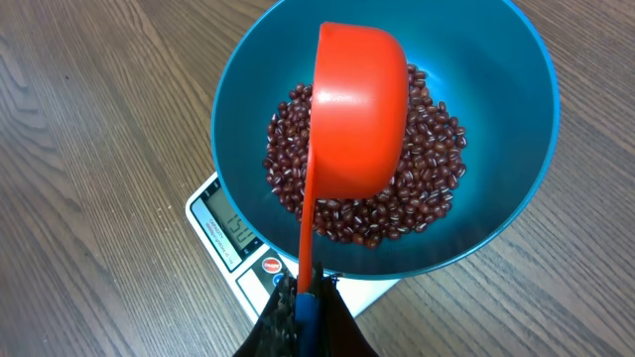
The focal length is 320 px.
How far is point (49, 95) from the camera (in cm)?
36.1
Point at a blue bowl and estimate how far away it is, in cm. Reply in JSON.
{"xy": [472, 43], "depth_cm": 18.0}
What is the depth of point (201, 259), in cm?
27.0
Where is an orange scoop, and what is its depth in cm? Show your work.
Position in the image: (360, 78)
Opposite edges: (309, 157), (396, 165)
Size in pixels = √((396 - 309)² + (165 - 157)²) = 87 px
Actual size ≈ 2.8 cm
Depth = focal length × actual size / size in pixels = 320 × 2.8 / 87 = 10.3 cm
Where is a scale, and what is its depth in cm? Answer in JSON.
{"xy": [250, 264], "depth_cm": 24.1}
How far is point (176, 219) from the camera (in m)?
0.284
